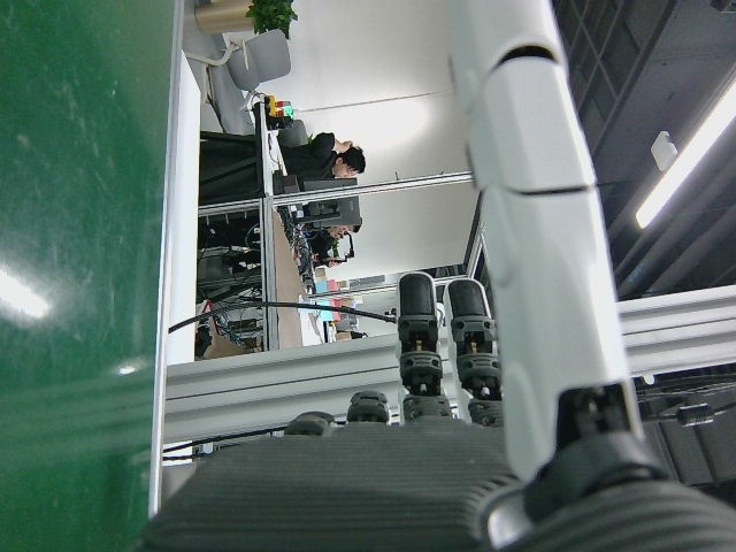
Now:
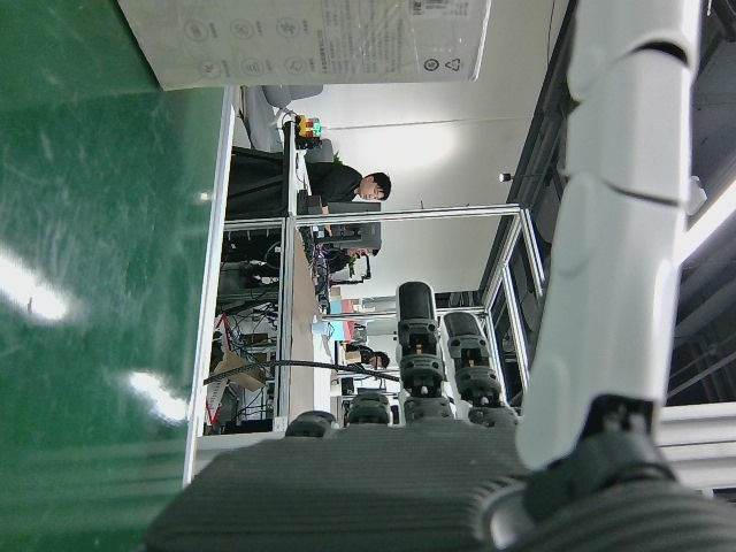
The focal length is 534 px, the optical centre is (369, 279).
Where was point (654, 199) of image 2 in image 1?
moved
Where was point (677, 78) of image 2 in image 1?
moved
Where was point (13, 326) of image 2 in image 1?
out of view
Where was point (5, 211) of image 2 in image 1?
out of view
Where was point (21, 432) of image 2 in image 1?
out of view
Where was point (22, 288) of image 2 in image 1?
out of view
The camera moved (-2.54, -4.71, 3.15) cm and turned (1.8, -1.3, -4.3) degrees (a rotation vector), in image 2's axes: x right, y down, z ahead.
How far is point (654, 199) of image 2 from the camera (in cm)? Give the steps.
Same point in image 1: it moved, so can't triangulate
Depth: about 6.9 cm
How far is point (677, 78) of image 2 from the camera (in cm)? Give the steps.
Same point in image 1: it moved, so can't triangulate
Depth: about 7.2 cm
